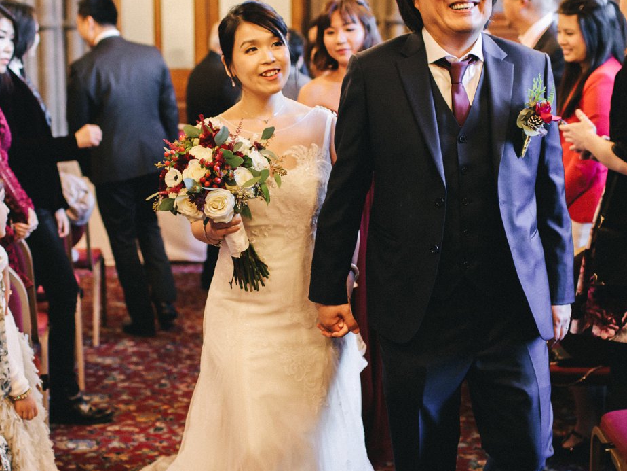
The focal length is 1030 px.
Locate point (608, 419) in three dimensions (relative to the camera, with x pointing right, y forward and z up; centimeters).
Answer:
(87, 310, -55)

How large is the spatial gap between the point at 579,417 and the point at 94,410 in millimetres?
2097

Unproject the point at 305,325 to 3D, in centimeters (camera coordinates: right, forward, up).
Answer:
(-3, 301, -26)

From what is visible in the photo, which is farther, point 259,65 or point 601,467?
point 601,467

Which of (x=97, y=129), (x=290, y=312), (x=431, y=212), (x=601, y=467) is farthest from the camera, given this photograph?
(x=97, y=129)

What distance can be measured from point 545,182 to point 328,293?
0.62 meters

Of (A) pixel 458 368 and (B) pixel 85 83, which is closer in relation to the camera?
(A) pixel 458 368

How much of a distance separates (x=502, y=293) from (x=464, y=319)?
4.5 inches

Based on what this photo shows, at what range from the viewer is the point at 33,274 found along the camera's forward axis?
13.4 feet

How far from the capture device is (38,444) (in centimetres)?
344

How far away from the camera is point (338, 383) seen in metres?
3.09

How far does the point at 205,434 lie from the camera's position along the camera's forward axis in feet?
10.3

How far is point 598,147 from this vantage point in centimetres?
331

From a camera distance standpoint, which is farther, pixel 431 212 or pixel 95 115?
pixel 95 115

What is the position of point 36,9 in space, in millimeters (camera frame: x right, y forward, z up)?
(-2489, 9207, 2035)

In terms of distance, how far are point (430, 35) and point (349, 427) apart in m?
1.26

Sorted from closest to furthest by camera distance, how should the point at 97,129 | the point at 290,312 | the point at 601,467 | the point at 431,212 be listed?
the point at 431,212 → the point at 290,312 → the point at 601,467 → the point at 97,129

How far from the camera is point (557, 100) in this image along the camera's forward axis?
4.26 meters

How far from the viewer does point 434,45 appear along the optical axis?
8.53ft

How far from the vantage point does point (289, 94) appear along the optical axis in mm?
5352

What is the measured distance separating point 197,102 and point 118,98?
1.53 ft

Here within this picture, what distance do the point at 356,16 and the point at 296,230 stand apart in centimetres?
181

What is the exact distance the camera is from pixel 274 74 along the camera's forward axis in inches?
119
